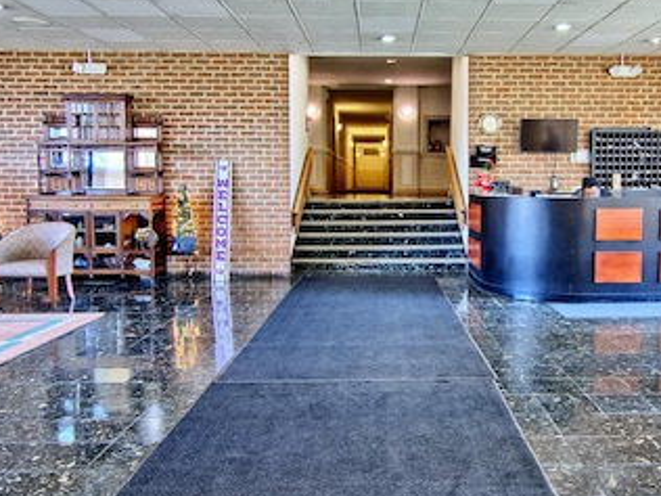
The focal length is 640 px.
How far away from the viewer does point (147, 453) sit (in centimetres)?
308

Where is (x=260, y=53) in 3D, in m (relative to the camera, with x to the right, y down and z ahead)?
(-0.89, -2.57, 8.51)

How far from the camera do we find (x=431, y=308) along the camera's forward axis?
6.25 meters

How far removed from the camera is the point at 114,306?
22.0ft

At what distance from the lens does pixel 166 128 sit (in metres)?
8.73

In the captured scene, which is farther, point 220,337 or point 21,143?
point 21,143

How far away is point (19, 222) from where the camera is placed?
8917mm

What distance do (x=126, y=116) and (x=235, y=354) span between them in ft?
16.2

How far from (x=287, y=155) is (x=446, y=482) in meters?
6.55

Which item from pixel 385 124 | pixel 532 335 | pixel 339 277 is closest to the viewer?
pixel 532 335

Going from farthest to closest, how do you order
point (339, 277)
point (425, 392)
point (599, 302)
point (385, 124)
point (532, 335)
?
point (385, 124) → point (339, 277) → point (599, 302) → point (532, 335) → point (425, 392)

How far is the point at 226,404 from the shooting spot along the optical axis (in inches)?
145

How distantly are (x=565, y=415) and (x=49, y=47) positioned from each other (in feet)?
25.5

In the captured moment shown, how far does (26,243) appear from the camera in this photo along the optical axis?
23.2ft

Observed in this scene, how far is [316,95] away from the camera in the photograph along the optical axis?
14.4 m

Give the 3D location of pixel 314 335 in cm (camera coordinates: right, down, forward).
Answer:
(-11, 70, 528)

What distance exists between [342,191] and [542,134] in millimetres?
10200

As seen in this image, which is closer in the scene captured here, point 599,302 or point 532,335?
point 532,335

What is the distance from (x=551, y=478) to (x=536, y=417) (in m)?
0.71

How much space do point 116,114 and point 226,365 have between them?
5235 millimetres

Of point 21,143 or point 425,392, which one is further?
point 21,143

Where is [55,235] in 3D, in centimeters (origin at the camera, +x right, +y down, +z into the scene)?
(-281, -15, 704)

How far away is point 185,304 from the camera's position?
6.83m
